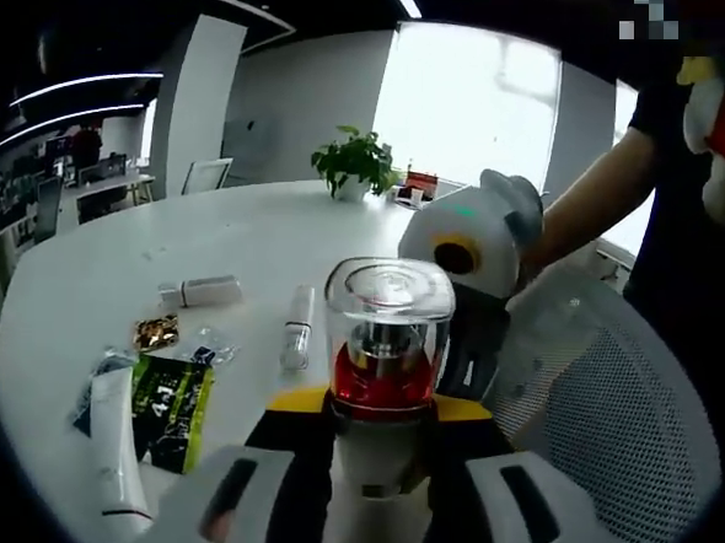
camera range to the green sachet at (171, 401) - 0.16 m.
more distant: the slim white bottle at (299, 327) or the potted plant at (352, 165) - The potted plant.
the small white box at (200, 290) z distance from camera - 0.30 m.
